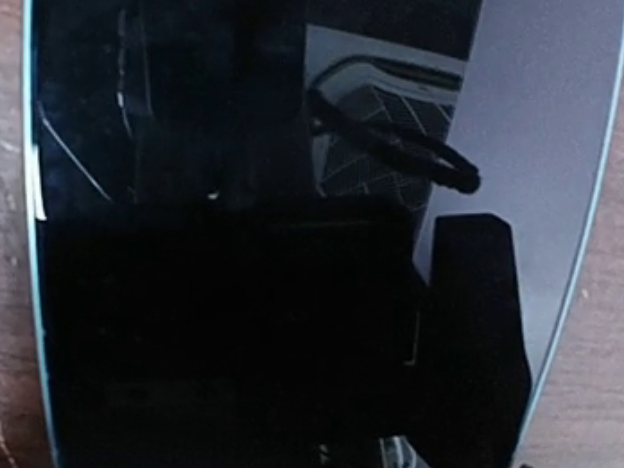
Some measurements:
[INFO] the spot at pixel x=398, y=406 depth estimate: 9 cm
[INFO] the spot at pixel x=424, y=20 z-depth: 7 cm
[INFO] depth to the spot at pixel x=382, y=382: 9 cm
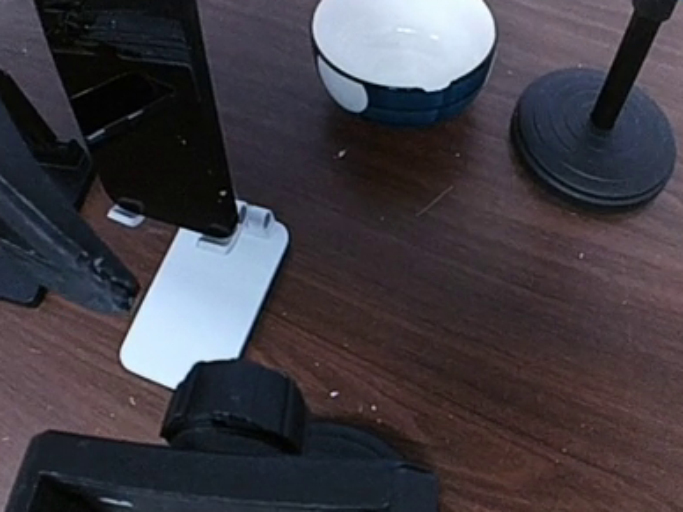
[INFO] the spot at pixel x=259, y=219 depth estimate: 33 cm
[INFO] the spot at pixel x=393, y=475 z-depth: 8 cm
[INFO] depth to the spot at pixel x=660, y=287: 32 cm
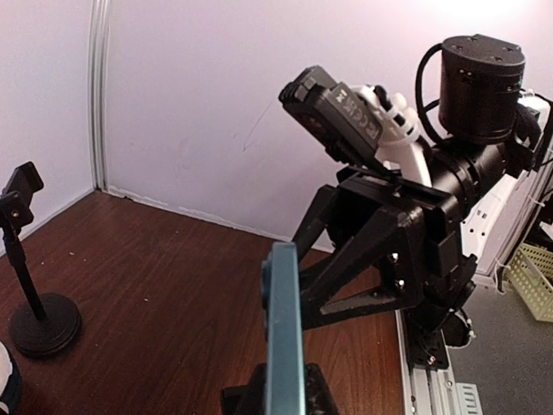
[INFO] the spot at pixel x=217, y=289 depth estimate: 46 cm
[INFO] the spot at pixel x=37, y=386 z-depth: 25 cm
[INFO] depth to the spot at pixel x=367, y=96: 14 cm
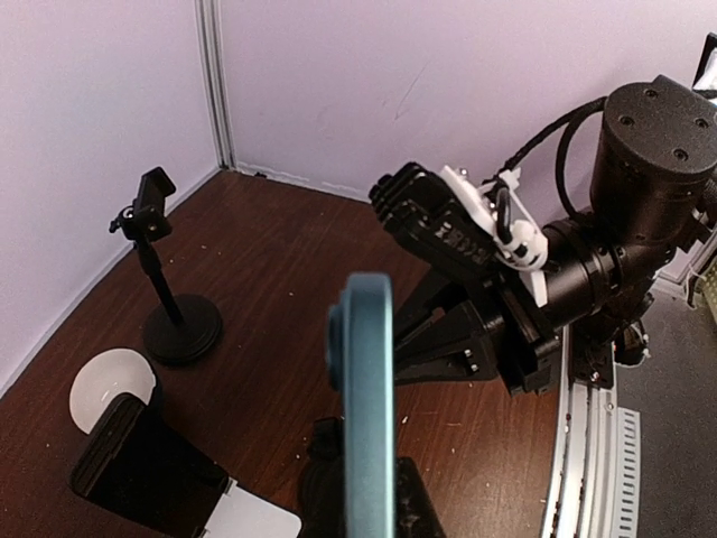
[INFO] the spot at pixel x=226, y=360 depth estimate: 44 cm
[INFO] the spot at pixel x=685, y=300 z-depth: 54 cm
[INFO] depth to the spot at pixel x=244, y=463: 35 cm
